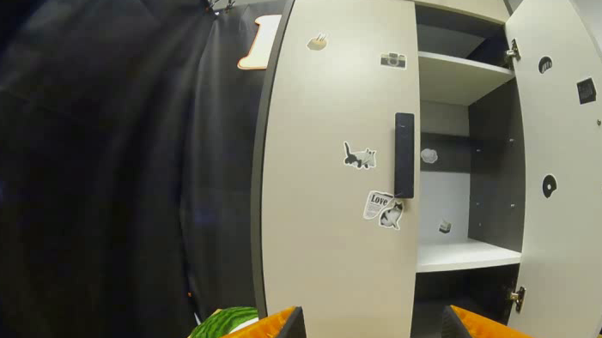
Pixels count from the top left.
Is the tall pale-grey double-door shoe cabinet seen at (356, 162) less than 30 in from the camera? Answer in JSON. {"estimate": true}
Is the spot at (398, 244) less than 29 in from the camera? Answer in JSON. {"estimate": true}
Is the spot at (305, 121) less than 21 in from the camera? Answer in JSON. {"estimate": true}
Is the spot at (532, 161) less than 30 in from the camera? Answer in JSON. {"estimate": true}
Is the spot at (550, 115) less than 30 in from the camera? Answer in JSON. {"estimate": true}
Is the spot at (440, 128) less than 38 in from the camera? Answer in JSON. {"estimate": true}
